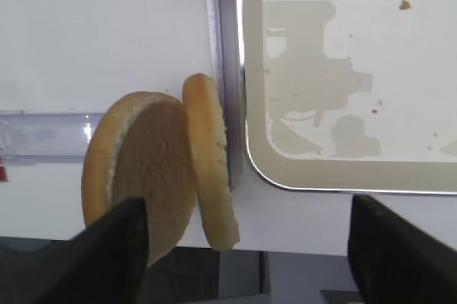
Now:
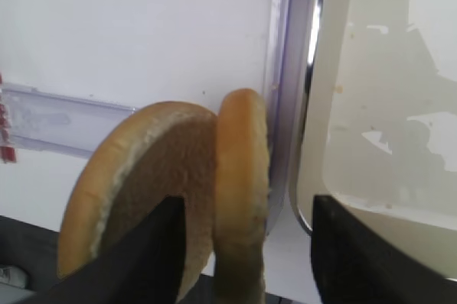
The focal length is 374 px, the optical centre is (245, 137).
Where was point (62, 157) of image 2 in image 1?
[51, 167]
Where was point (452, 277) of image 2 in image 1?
[367, 190]
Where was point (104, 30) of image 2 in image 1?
[79, 53]
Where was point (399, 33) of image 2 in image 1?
[299, 25]
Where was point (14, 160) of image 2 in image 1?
[5, 180]
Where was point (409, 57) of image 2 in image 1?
[309, 40]
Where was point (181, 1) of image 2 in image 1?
[140, 23]
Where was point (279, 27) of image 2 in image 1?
[216, 31]
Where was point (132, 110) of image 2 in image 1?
hidden
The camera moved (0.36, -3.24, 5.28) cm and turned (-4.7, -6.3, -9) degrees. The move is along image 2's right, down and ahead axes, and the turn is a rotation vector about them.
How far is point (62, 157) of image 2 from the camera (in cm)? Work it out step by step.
In image 1: (51, 167)
Lens distortion: small
Corrected for the turn = (51, 167) rotated by (4.7, 6.3, 9) degrees = (101, 110)
Parallax in y = 110 - 157 = -47 px
Pixels from centre = 110 - 137 = -27 px
Depth = (focal length × move down - pixels from centre × move ahead) / parallax = (374 × (-3.24) - (-27) × 5.28) / (-47) = (-1211.76 - (-142.56)) / (-47) = -1069.2 / (-47) = 22.7 cm
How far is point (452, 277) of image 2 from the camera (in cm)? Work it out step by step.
In image 1: (367, 190)
Lens distortion: small
Corrected for the turn = (367, 190) rotated by (4.7, 6.3, 9) degrees = (405, 183)
Parallax in y = 183 - 277 = -94 px
Pixels from centre = 183 - 137 = 46 px
Depth = (focal length × move down - pixels from centre × move ahead) / parallax = (374 × (-3.24) - 46 × 5.28) / (-94) = (-1211.76 - 242.88) / (-94) = -1454.64 / (-94) = 15.5 cm
